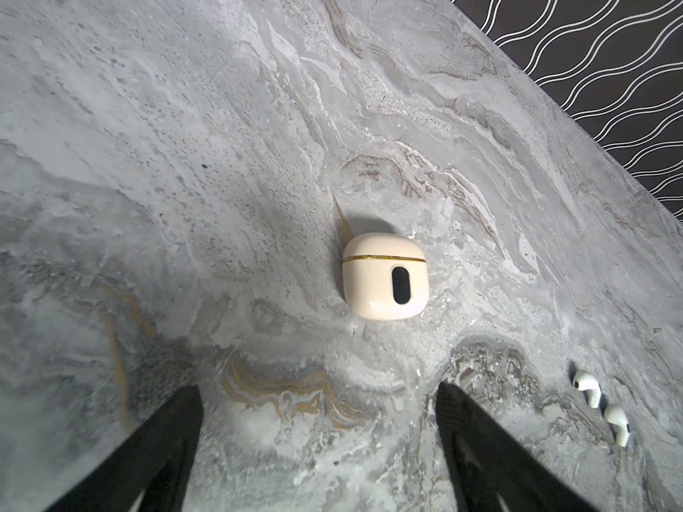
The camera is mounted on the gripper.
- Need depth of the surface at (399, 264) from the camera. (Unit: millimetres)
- 161 mm
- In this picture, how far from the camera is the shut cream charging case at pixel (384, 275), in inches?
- 6.1 in
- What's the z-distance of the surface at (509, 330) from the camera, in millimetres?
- 234 mm
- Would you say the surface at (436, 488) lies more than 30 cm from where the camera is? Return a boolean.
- false
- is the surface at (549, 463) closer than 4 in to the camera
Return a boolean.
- false
